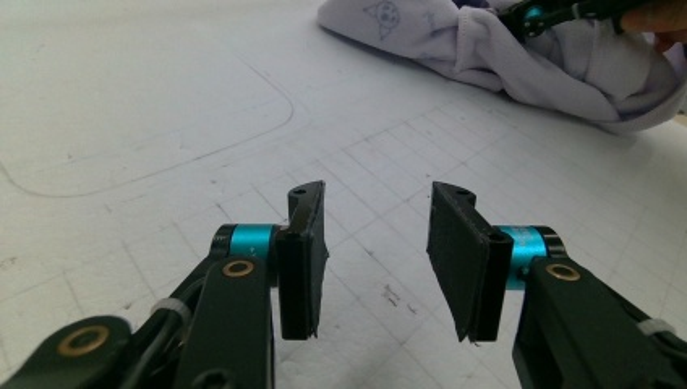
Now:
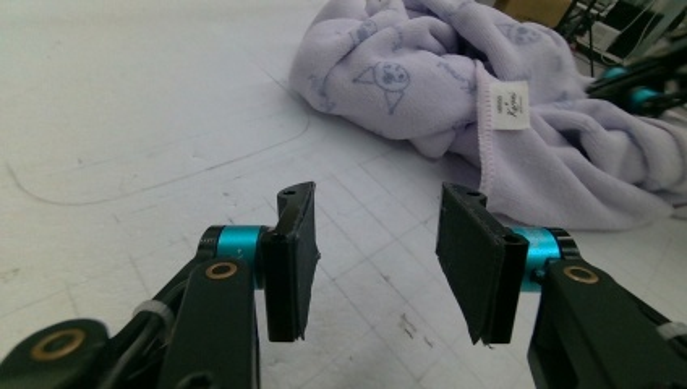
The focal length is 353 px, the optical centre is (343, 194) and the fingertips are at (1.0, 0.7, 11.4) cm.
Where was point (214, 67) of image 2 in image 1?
[198, 63]
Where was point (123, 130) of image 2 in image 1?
[111, 126]
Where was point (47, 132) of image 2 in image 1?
[36, 130]
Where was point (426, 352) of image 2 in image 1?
[410, 318]
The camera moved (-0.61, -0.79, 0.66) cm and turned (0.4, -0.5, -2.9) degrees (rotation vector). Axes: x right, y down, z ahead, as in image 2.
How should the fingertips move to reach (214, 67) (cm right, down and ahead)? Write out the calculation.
Match in image 1: (198, 63)
Lens distortion: small
Corrected for the turn = (198, 63) rotated by (-0.4, 0.5, 2.9) degrees = (209, 59)
Shift in y = 59 − 67 = -8 px, too small to triangulate
Depth ≈ 23.3 cm
Right of the camera = (x − centre x) × depth / focal length = (214 − 343) × 23.3 / 353 = -8.5 cm
Down from the camera = (y − centre y) × depth / focal length = (67 − 194) × 23.3 / 353 = -8.4 cm
From the fingertips = (right, down, depth) − fingertips = (-8.5, -8.4, 23.3) − (1.0, 0.7, 11.4) = (-9.5, -9.1, 11.9) cm
Would closing now pinch that exact spot? no
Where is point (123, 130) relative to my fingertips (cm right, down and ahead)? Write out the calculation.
Match in image 1: (111, 126)
Lens distortion: small
Corrected for the turn = (111, 126) rotated by (-0.4, 0.5, 2.9) degrees = (119, 117)
Shift in y = 117 − 130 = -13 px
Pixels from centre = 117 − 194 = -77 px
Depth = (focal length × move down − pixels from centre × move ahead) / shift = (353 × (-0.79) − (-77) × 0.66) / (-13) = (-278.87 − (-50.82)) / (-13) = -228.05 / (-13) = 17.5 cm
Right of the camera = (x − centre x) × depth / focal length = (123 − 343) × 17.5 / 353 = -10.9 cm
Down from the camera = (y − centre y) × depth / focal length = (130 − 194) × 17.5 / 353 = -3.2 cm
From the fingertips = (right, down, depth) − fingertips = (-10.9, -3.2, 17.5) − (1.0, 0.7, 11.4) = (-11.9, -3.9, 6.1) cm
Would closing now pinch that exact spot? no
